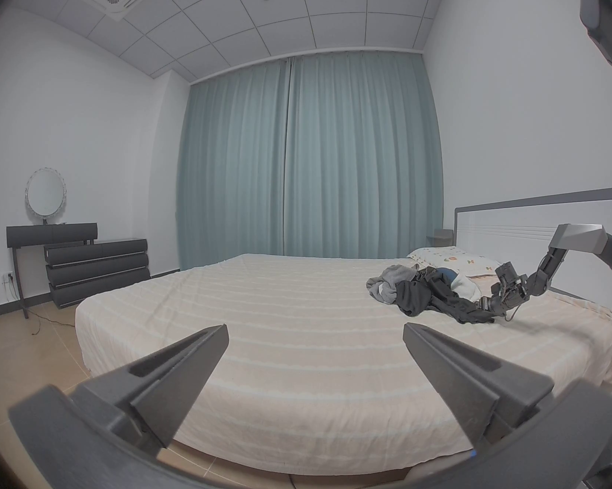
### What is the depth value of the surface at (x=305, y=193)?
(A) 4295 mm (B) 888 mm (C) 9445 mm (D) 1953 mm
D

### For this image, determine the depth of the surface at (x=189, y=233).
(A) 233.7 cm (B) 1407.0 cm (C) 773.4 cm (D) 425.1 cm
A

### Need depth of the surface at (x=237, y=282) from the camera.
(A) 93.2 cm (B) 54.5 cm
A

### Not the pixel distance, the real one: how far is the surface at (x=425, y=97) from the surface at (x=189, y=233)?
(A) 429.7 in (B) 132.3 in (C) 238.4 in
B

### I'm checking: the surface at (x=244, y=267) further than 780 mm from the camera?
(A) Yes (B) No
A

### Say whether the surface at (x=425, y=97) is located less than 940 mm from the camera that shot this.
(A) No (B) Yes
A

